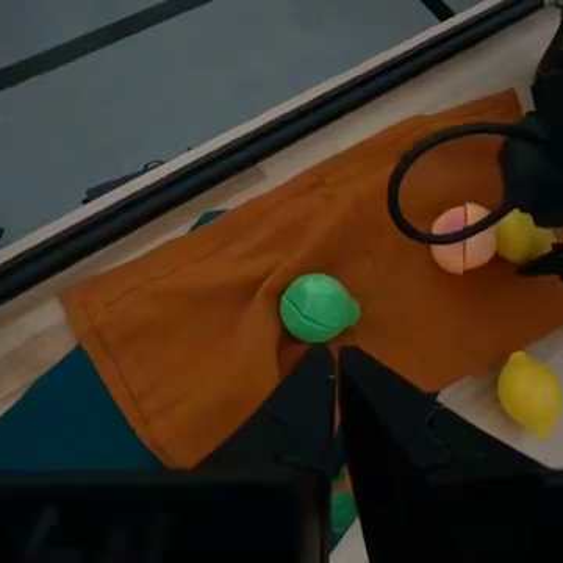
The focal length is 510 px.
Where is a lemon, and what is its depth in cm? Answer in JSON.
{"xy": [529, 391], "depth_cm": 36.0}
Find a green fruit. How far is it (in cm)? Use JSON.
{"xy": [321, 310], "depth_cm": 35.3}
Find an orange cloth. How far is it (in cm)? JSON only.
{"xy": [188, 344], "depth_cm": 37.0}
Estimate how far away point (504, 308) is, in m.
0.414
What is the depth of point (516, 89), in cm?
51.2
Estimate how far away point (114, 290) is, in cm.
37.7
